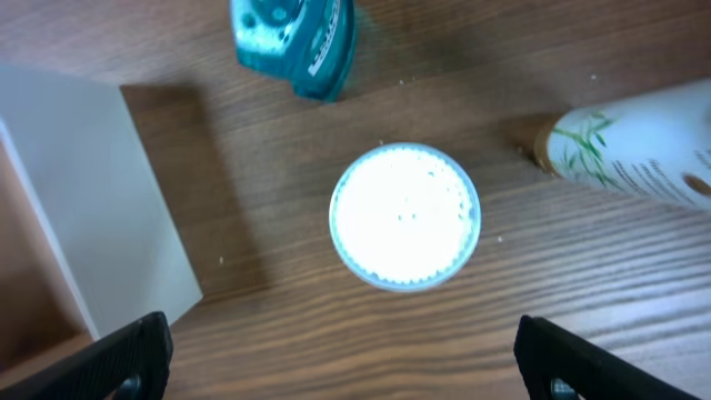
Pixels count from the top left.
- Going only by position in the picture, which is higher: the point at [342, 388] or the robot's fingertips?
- the robot's fingertips
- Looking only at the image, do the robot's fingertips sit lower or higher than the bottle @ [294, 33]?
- lower
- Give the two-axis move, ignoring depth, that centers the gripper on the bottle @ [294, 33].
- left by 2.2 centimetres / up by 7.2 centimetres
